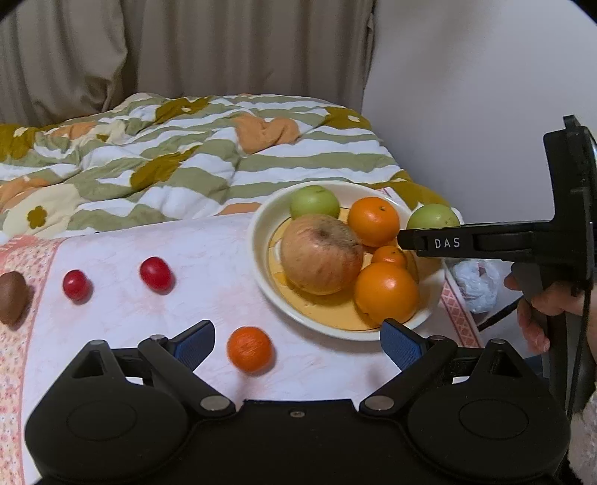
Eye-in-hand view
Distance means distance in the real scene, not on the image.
The Euclidean distance from the point at x=77, y=125 to the point at x=255, y=342 measures 1.124 m.
Straight-line distance, the point at x=222, y=344 to the point at x=250, y=240: 0.097 m.
Measured from the camera, the point at x=77, y=125 is 0.717 m away.
In camera coordinates, the point at x=68, y=292 has a depth of 0.209 m.
